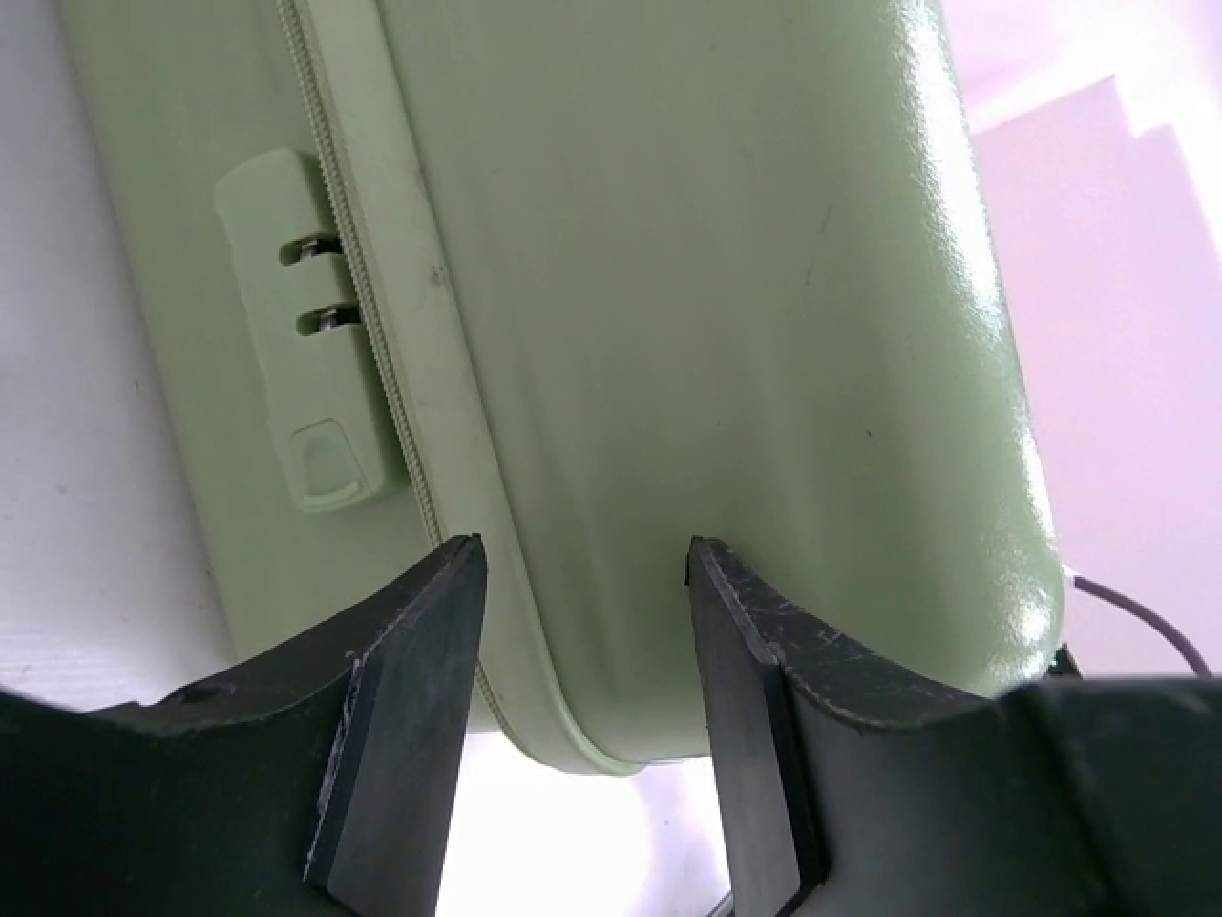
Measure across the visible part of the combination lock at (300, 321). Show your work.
Actual span ≈ 8.2 cm
Edge pixels: (253, 156), (353, 505)
Apparent span = √((353 − 253)² + (505 − 156)²) = 363 px
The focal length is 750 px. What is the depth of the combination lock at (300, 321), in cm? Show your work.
Depth = focal length × actual span / apparent span = 750 × 8.2 / 363 = 16.9 cm
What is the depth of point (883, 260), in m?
0.136
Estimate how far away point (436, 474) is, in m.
0.159
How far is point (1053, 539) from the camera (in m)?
0.153
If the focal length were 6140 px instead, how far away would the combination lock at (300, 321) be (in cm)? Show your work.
Depth = focal length × actual span / apparent span = 6140 × 8.2 / 363 = 138.7 cm
